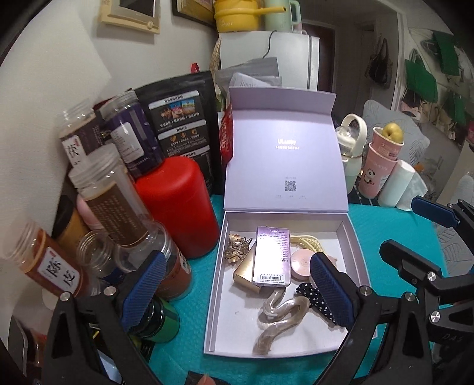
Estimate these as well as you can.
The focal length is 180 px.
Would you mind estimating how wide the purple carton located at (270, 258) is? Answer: ~5.1 centimeters
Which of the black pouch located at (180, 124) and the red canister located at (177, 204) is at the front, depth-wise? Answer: the red canister
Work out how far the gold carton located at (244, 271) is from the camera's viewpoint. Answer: ~23.9 centimeters
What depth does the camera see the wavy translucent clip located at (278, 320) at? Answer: ~19.4 centimeters
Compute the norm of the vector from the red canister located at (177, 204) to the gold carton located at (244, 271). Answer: ~12.7 centimeters
